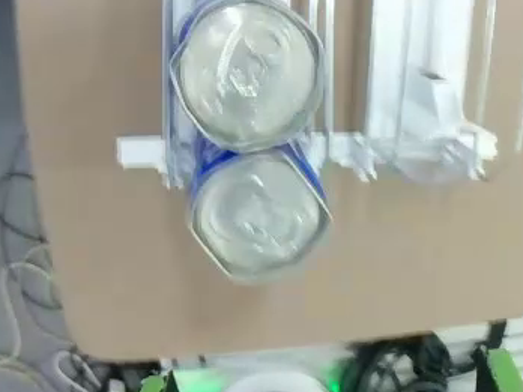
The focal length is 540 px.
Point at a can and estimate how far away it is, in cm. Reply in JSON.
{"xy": [247, 66], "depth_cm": 17.5}
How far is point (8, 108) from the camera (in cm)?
111.5
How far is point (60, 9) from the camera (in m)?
0.274
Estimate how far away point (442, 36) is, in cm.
32.1
